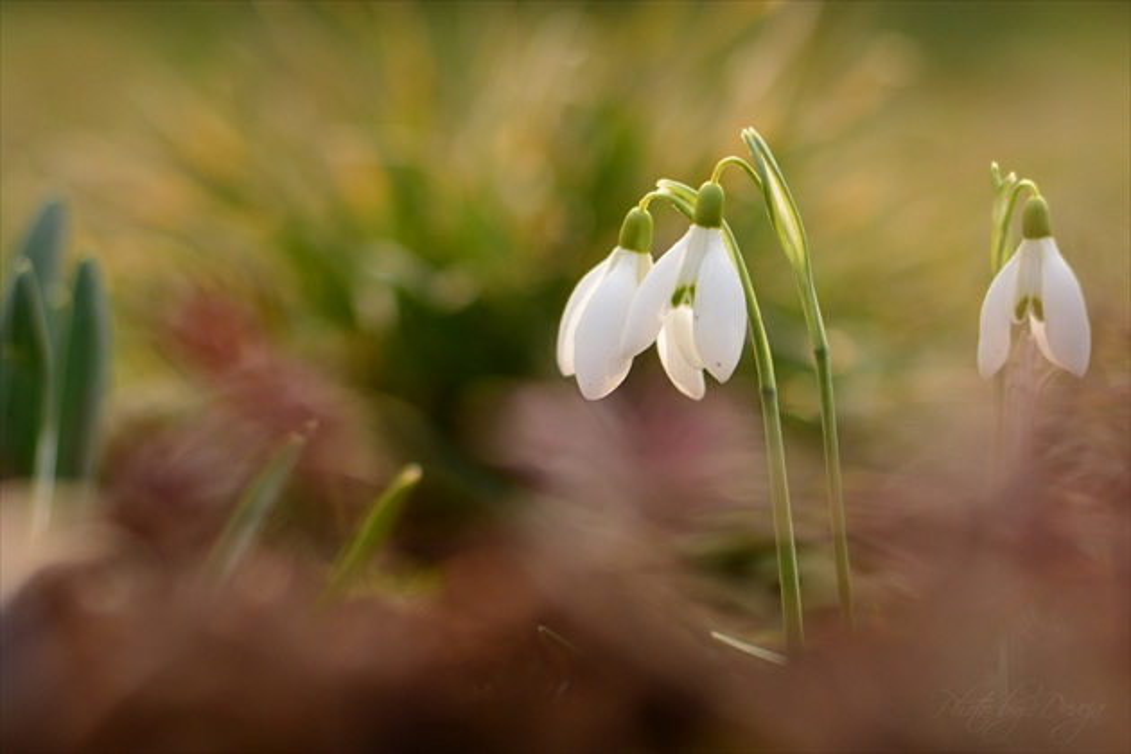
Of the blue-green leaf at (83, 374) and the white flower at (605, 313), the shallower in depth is the white flower.
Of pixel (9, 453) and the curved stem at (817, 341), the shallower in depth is the curved stem at (817, 341).
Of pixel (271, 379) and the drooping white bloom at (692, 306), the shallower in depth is the drooping white bloom at (692, 306).
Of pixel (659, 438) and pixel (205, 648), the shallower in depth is pixel (205, 648).
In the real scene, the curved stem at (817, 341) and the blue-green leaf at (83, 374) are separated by 192 mm, point to point.
